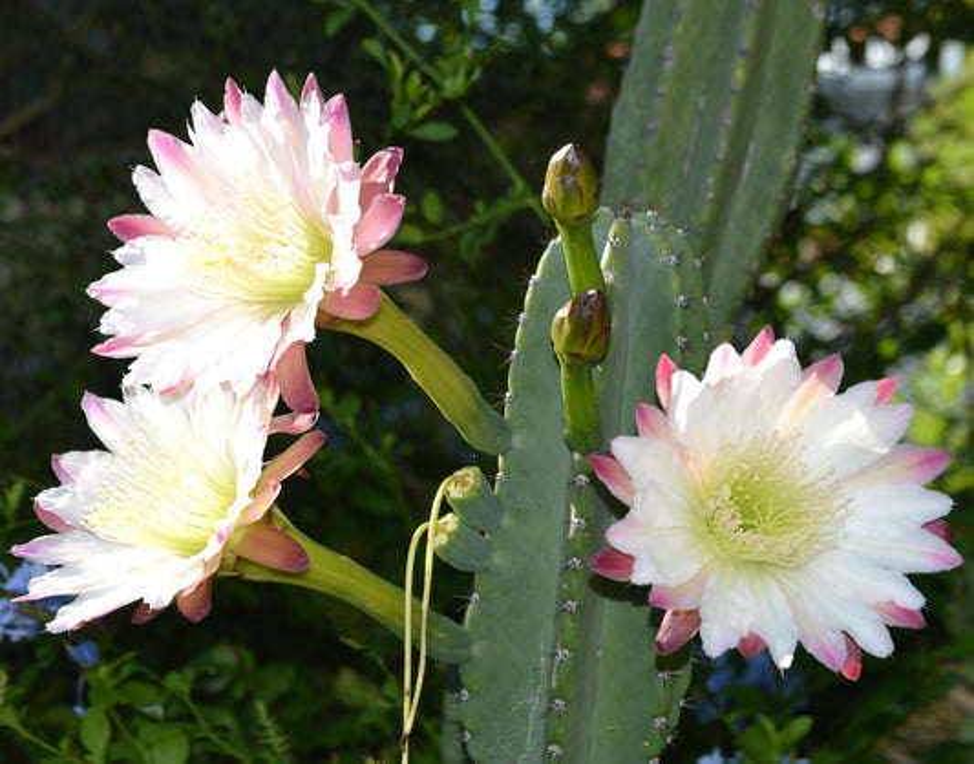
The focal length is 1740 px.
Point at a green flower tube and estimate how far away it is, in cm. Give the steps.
Pixel: (434, 375)
Edges: (371, 315), (507, 448)
Apparent span = √((507 − 371)² + (448 − 315)²) = 190 px
True span ≈ 7.9 cm
Depth = focal length × true span / apparent span = 1740 × 7.9 / 190 = 72.3 cm
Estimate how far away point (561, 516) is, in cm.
73.1
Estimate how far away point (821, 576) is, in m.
0.67
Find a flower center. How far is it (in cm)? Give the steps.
Pixel: (161, 496)
Edges: (84, 512), (236, 481)
Apparent span = √((236 − 84)² + (512 − 481)²) = 155 px
True span ≈ 6.3 cm
Depth = focal length × true span / apparent span = 1740 × 6.3 / 155 = 70.7 cm
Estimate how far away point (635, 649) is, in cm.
72.5
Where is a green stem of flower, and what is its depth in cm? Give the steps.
Pixel: (360, 593)
Edges: (238, 558), (468, 647)
Apparent span = √((468 − 238)² + (647 − 558)²) = 247 px
True span ≈ 10.4 cm
Depth = focal length × true span / apparent span = 1740 × 10.4 / 247 = 73.3 cm
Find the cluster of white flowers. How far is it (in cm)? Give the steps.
Pixel: (216, 351)
Edges: (90, 620), (315, 83)
Apparent span = √((315 − 90)² + (620 − 83)²) = 582 px
True span ≈ 23.4 cm
Depth = focal length × true span / apparent span = 1740 × 23.4 / 582 = 70.0 cm
